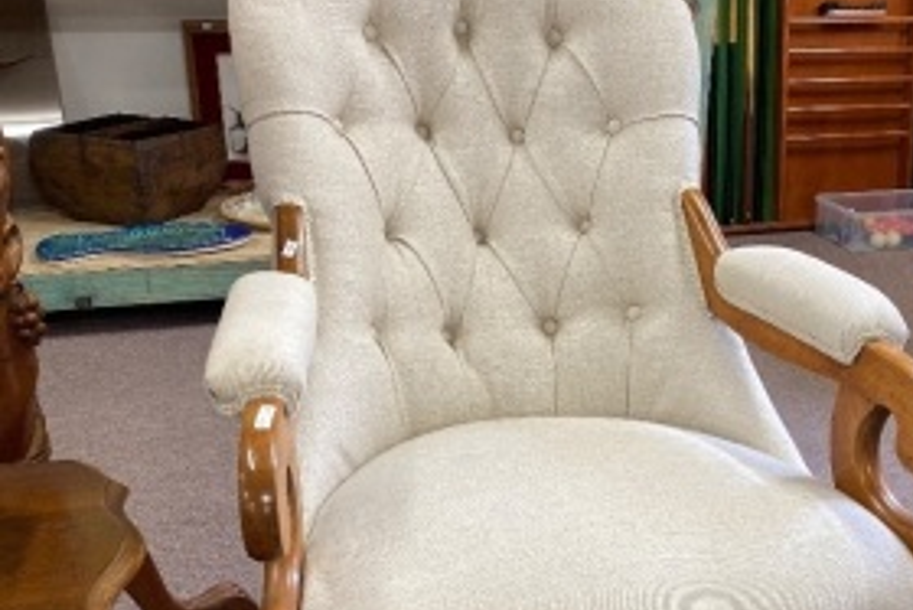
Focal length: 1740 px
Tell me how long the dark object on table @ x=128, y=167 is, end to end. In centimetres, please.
I'd guess 37 cm.
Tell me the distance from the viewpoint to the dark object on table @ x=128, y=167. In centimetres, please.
About 328 cm.
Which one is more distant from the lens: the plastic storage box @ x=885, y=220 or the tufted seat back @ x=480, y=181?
I'd go with the plastic storage box.
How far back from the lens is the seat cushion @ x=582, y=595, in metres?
Its depth is about 1.58 m.
